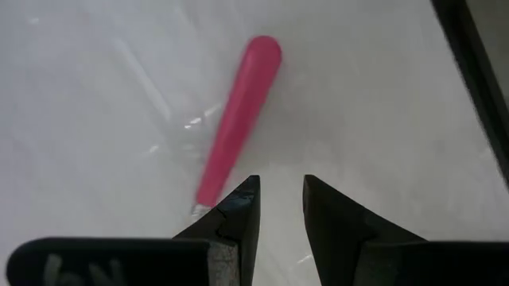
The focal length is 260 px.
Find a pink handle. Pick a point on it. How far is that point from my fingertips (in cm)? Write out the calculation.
Where the fingertips would meet: at (280, 190), depth ≈ 11.0 cm
Pink handle: at (257, 71), depth ≈ 13.4 cm
Forward = object depth - fingertip depth = 13.4 - 11.0 = 2.4 cm
Right of the fingertips ≈ -1.0 cm
Down from the fingertips ≈ -5.7 cm
Straight-line distance = √(forward² + right² + down²) = √(2.4² + (-1.0)² + (-5.7)²) = 6.3 cm
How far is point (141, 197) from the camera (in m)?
0.151
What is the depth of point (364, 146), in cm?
15.1
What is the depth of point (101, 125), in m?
0.142
